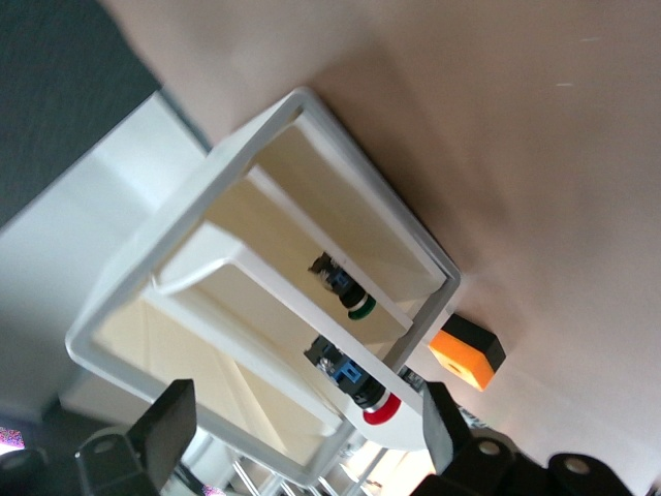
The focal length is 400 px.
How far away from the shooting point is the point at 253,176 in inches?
13.77

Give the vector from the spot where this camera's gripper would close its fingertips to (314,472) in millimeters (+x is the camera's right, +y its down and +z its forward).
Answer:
(-10, 169, 254)

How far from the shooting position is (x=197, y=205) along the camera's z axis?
32.3cm

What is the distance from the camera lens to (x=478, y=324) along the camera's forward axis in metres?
0.564

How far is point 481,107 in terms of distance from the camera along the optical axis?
243 millimetres

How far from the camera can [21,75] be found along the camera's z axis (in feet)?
6.729

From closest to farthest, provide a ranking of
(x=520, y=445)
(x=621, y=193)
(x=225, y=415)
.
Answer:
(x=621, y=193)
(x=225, y=415)
(x=520, y=445)

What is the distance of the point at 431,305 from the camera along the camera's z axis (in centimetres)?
45.7

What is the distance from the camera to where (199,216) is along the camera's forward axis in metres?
0.337

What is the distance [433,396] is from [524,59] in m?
0.169

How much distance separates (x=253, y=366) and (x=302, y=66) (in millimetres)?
273

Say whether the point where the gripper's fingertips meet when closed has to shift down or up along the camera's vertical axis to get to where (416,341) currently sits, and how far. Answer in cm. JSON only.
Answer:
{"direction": "down", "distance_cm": 3.7}

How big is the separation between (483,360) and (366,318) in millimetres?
206

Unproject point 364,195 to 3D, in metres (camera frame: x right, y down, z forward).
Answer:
(0.031, -0.058, 0.412)

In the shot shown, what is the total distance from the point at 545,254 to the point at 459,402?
1.026 m

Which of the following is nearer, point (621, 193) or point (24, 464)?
point (24, 464)

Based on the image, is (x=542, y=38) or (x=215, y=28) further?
(x=215, y=28)

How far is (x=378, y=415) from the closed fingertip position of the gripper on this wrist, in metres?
0.164

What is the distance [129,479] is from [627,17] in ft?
0.733

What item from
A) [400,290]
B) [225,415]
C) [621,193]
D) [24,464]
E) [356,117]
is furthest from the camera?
[400,290]

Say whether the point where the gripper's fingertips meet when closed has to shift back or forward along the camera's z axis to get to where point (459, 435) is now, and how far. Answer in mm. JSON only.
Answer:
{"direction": "back", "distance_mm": 49}

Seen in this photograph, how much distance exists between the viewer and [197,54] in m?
0.487

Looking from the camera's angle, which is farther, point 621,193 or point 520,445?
point 520,445

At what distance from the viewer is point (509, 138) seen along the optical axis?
0.812 ft

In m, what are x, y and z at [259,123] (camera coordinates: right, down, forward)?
(-0.068, -0.118, 0.366)

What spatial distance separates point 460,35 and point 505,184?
0.113 metres

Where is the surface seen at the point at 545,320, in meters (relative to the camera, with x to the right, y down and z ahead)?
(0.219, 0.071, 0.411)
